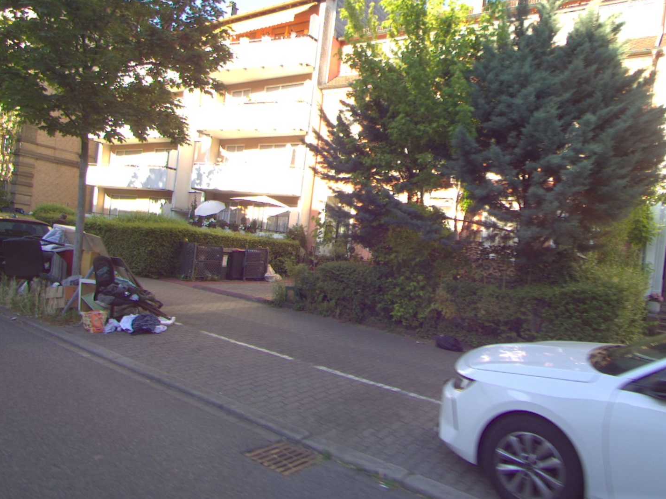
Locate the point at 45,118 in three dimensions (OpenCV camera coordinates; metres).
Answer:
(-4.99, -2.20, 8.69)

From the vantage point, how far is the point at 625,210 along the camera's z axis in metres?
6.71

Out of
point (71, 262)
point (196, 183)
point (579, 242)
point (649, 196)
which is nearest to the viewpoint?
point (649, 196)

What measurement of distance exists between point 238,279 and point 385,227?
858 cm

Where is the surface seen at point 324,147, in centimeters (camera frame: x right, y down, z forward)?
(-17, -217, 1028)

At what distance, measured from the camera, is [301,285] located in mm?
11121

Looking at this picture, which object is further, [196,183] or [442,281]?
[196,183]

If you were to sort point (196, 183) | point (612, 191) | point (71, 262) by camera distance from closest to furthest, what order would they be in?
1. point (612, 191)
2. point (71, 262)
3. point (196, 183)

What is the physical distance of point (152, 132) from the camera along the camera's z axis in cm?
963

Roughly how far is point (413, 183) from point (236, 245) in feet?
31.6

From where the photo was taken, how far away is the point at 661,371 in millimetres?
2553

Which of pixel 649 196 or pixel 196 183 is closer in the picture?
pixel 649 196

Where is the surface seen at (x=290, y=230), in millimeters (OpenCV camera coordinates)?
(-1734, -745, 19560)

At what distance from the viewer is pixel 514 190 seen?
714 centimetres

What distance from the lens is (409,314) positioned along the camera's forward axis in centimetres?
905

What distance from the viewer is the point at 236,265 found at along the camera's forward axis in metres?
16.2

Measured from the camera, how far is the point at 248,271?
16.5 metres

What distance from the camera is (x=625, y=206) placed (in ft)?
21.9

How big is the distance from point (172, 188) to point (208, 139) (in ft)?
11.4

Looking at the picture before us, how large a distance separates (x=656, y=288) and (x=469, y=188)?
29.4 ft

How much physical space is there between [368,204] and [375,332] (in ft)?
8.14

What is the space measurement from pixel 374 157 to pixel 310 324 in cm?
346

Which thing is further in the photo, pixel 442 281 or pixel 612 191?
pixel 442 281
